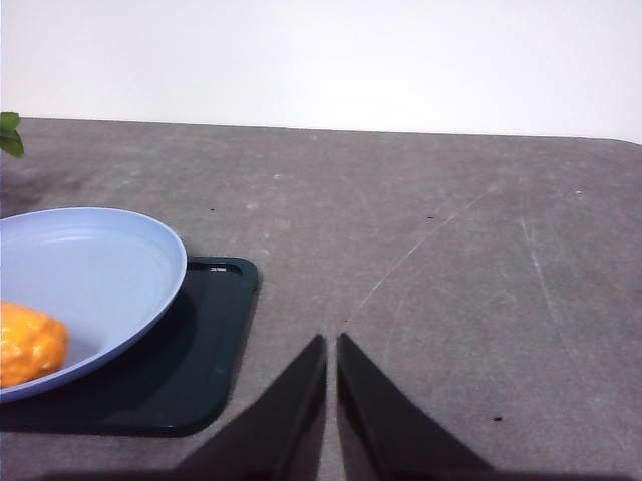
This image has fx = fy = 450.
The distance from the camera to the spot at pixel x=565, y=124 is 0.70 m.
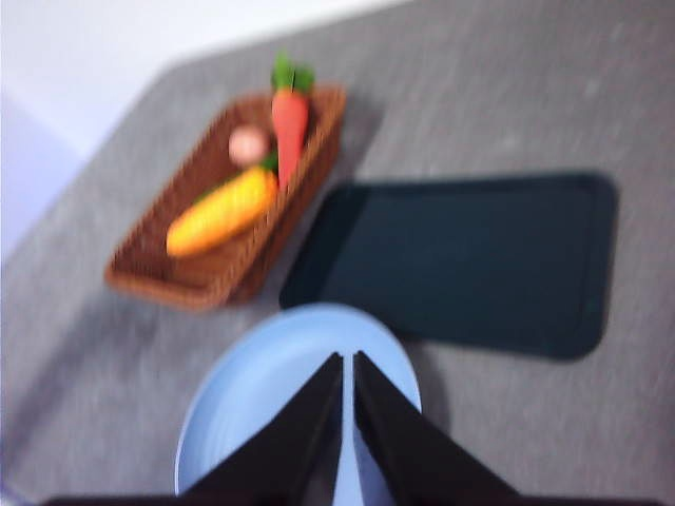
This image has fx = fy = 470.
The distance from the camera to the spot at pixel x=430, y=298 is 0.37 m.
